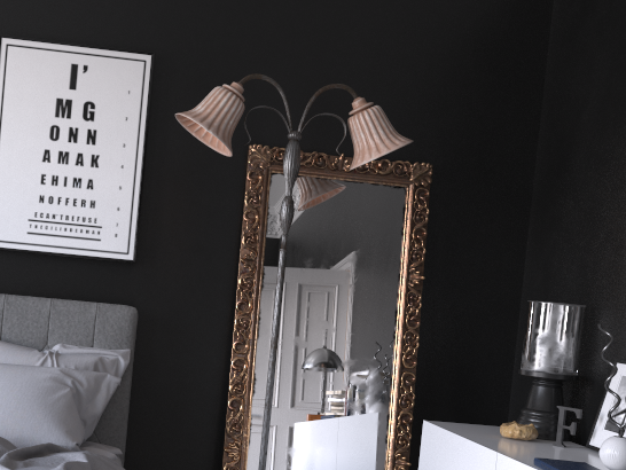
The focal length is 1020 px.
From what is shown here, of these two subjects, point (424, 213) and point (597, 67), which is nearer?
point (597, 67)

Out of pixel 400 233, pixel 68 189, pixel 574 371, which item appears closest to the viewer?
pixel 574 371

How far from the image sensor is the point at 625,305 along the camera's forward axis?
4.59 m

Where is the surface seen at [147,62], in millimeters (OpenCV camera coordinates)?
(-848, -879, 5243)

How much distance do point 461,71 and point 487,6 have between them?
1.22 feet

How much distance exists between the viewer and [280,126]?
17.8 ft

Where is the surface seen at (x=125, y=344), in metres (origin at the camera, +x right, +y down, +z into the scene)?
(-0.94, 0.55, 5.06)

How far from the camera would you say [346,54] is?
5.52 meters

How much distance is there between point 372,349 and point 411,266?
48cm

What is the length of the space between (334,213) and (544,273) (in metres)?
1.13

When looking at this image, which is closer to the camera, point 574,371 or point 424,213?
point 574,371

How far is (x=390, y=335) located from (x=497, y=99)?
140 cm

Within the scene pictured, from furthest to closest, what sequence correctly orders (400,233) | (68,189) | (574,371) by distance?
(400,233)
(68,189)
(574,371)

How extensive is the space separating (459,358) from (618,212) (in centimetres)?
126

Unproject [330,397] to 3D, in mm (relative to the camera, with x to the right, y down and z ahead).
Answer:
(94, 845, 5287)

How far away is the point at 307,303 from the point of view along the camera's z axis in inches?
210

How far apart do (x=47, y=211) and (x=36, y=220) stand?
7cm

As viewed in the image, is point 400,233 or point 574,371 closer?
point 574,371

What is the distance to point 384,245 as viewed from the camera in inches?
215

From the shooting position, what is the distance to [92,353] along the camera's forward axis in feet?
16.3

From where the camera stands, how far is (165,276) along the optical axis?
5.27 m

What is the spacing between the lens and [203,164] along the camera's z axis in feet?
17.5

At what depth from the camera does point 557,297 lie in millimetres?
5238
